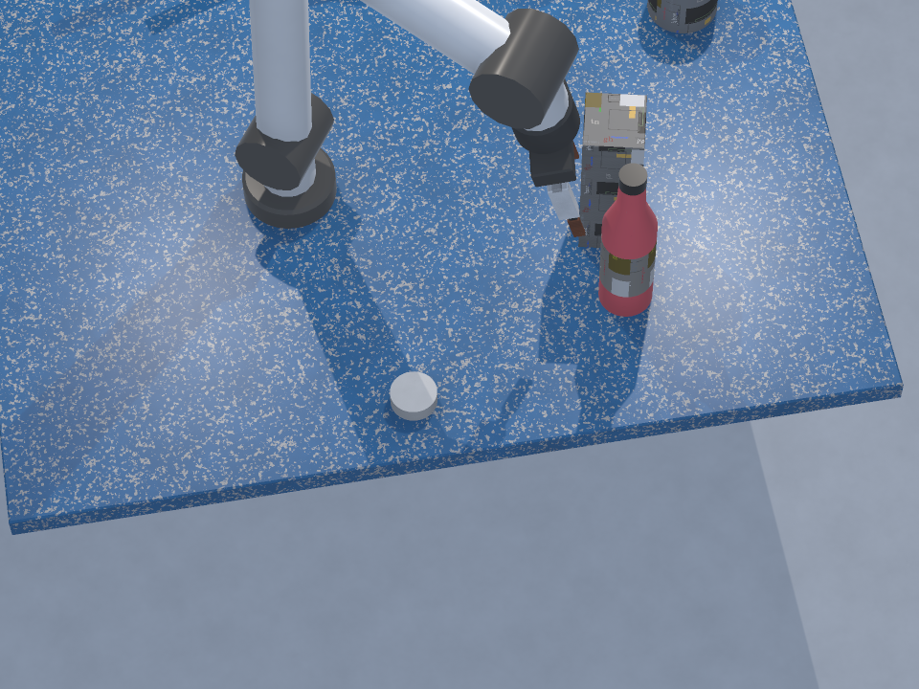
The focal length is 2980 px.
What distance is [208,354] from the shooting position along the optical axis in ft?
10.766

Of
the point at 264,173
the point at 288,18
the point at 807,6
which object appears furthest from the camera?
the point at 807,6

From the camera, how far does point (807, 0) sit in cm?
449.2

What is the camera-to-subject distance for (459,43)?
114.29 inches

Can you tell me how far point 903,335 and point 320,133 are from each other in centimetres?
119.8

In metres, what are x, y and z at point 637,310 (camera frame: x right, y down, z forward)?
(0.196, -0.038, 3.295)

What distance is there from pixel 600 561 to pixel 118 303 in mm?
947

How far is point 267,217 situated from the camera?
335.4 centimetres

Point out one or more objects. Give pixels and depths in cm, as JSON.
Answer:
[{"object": "box", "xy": [608, 154], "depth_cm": 319.4}]

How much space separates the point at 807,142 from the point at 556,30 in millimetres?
607

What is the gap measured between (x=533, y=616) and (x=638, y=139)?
967 millimetres

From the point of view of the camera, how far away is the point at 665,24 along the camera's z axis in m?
3.494

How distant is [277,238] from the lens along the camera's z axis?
3.361 m

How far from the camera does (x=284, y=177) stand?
328.6cm

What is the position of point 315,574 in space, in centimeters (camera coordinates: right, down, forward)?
(-19.3, 30.8, 399.1)

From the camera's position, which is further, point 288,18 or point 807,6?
point 807,6

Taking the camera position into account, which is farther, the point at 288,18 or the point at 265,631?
the point at 265,631

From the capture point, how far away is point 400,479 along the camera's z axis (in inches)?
160.05
